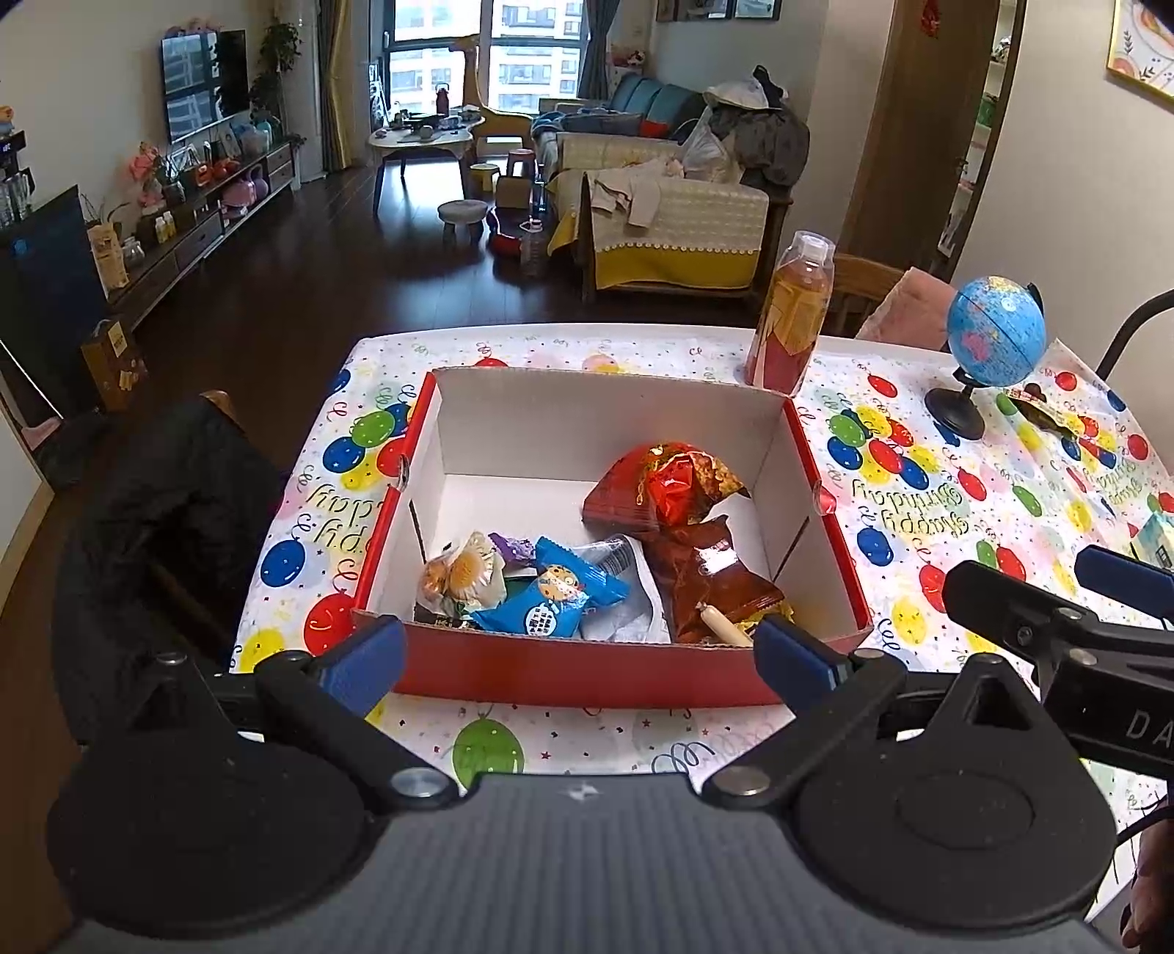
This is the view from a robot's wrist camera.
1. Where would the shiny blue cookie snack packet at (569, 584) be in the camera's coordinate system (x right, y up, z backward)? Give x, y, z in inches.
(-0.3, -2.3, -13.3)
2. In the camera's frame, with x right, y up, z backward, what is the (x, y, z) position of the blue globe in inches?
(18.7, 6.9, -18.8)
